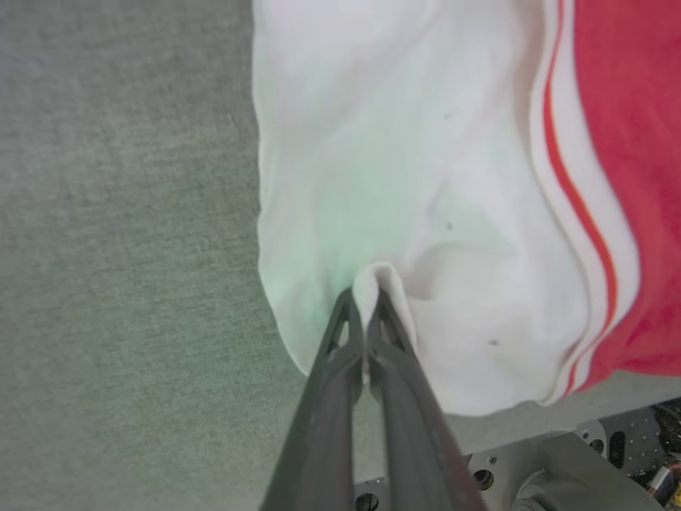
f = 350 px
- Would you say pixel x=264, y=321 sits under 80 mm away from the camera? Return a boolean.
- false
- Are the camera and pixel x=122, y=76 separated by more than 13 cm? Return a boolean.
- false
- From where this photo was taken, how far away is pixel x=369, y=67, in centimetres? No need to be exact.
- 9 cm
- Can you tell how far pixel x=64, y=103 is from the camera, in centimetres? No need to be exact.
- 9 cm
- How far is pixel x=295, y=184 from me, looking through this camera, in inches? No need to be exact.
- 4 in
